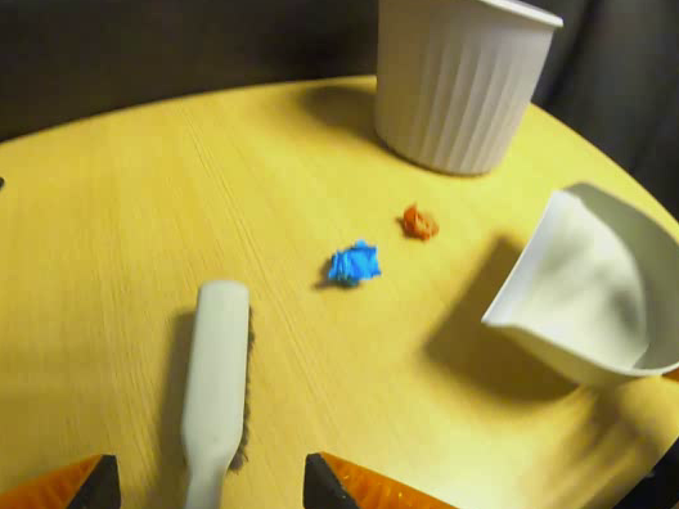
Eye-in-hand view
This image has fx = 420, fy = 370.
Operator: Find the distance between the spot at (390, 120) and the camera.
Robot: I'd estimate 20 inches.
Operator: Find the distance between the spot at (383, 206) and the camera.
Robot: I'd estimate 18 inches.
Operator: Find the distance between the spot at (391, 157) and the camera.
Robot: I'd estimate 21 inches.
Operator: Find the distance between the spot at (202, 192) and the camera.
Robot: I'd estimate 17 inches.
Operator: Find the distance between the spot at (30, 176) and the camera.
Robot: I'd estimate 16 inches.
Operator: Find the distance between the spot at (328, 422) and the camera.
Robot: I'd estimate 11 inches.
